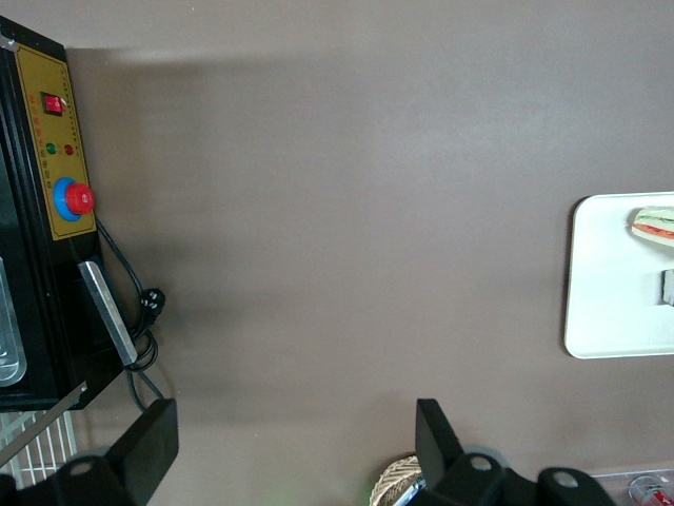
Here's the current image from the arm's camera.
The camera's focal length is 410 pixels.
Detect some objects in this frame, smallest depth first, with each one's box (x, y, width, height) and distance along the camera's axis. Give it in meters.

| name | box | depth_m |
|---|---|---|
| gray plastic object | [0, 257, 27, 130] | 0.456 |
| gray plastic object | [78, 260, 60, 106] | 0.521 |
| white tray | [564, 192, 110, 166] | 0.632 |
| white wire rack | [0, 411, 77, 78] | 0.641 |
| wicker basket | [370, 455, 54, 51] | 0.645 |

